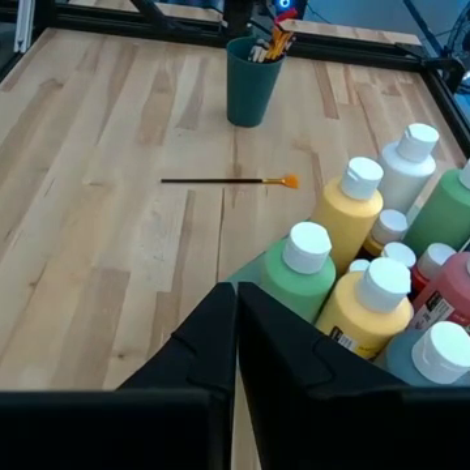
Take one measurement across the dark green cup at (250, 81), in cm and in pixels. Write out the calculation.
Real span ≈ 6.4 cm
Opposite edges: (227, 81), (274, 81)
Apparent span = 274 - 227 = 47 px
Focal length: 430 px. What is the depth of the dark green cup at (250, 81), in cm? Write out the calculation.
Depth = focal length * real span / apparent span = 430 * 6.4 / 47 = 58.6 cm
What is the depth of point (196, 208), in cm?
50.8
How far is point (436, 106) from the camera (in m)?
0.732
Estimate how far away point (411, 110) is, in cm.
71.4
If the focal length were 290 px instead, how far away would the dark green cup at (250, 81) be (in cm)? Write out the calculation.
Depth = focal length * real span / apparent span = 290 * 6.4 / 47 = 39.5 cm
